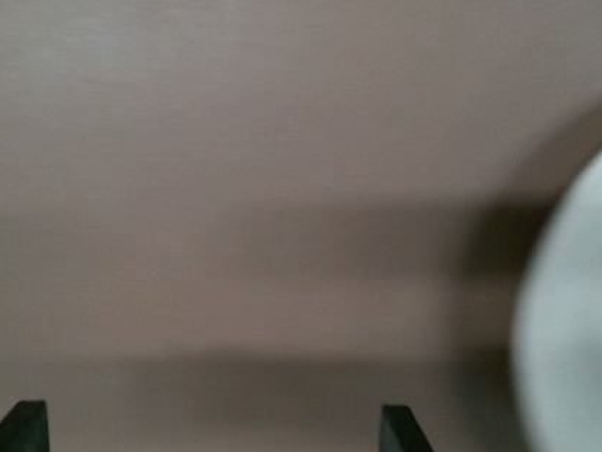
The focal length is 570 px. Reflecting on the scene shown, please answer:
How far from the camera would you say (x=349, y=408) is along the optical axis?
239mm

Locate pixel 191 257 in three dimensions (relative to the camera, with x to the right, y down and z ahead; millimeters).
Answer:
(-45, 13, 229)

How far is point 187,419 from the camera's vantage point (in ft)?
0.794

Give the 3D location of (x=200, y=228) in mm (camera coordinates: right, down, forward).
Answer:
(-41, 1, 227)

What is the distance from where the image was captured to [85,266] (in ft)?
0.758

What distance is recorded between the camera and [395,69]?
21.5 cm

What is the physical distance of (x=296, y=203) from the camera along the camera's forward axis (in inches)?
8.84

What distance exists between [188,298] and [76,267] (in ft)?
0.162

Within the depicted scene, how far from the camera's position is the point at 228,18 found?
0.213 metres

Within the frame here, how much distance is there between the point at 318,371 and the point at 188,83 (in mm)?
128

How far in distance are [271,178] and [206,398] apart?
0.098m

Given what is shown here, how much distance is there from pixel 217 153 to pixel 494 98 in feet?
0.352

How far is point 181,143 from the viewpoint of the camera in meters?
0.221

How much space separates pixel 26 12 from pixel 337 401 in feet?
0.665

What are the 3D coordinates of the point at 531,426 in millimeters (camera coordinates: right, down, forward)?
(93, 81, 237)

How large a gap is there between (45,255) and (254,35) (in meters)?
0.125

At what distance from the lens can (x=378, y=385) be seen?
236mm

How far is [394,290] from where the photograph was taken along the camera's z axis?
0.229m
